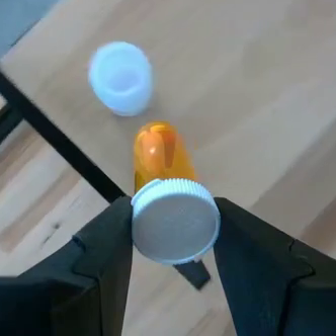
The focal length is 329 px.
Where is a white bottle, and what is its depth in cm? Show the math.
Location: (120, 76)
Edge pixels: (88, 78), (152, 78)
Size in the image = 152 - 88 = 64 px
Actual size ≈ 3.3 cm
Distance from the camera = focal length * actual size / size in the image = 329 * 3.3 / 64 = 17.0 cm
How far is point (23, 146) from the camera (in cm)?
37.4
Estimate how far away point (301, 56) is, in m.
0.224
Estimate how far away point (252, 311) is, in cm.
7.4
